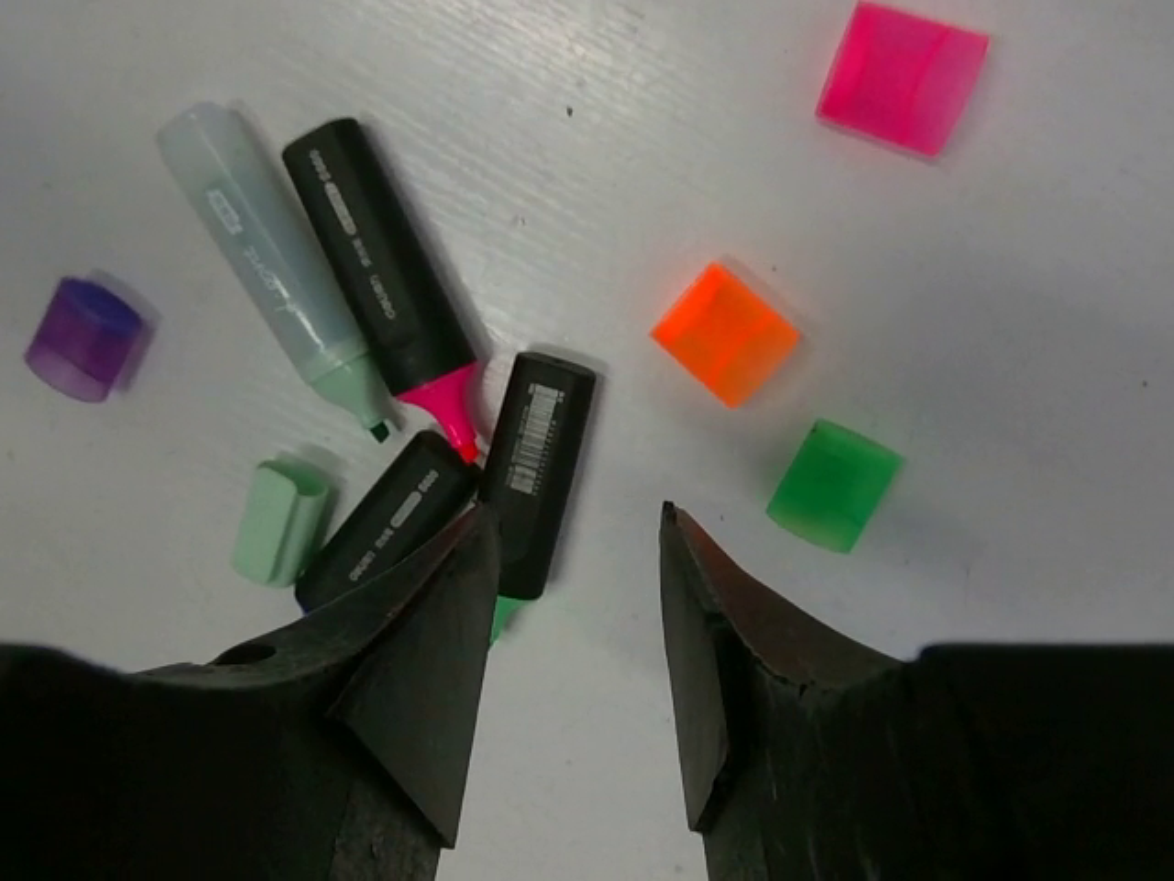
- With the photo rotated by one half turn, is the orange cap @ (727, 338) to the right or left of the green cap @ (287, 494)?
- Left.
- If this photo were printed across a two-page spread, which page would the green cap @ (287, 494) be on, right or left?
- Left.
- Trimming the picture strip by strip from its top, does the green cap @ (287, 494) survive longer than the pink cap @ (903, 78)?
- Yes.
- If the pink cap @ (903, 78) must end up exactly halfway across the photo, which way does it travel, right or left?
- Left.
